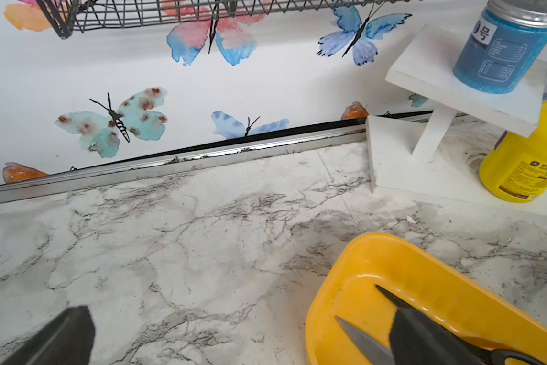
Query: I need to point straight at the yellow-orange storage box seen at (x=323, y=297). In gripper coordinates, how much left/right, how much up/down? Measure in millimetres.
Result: 78 mm right; 172 mm down
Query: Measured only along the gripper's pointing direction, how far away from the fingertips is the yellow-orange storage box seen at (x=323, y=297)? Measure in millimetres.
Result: 146 mm
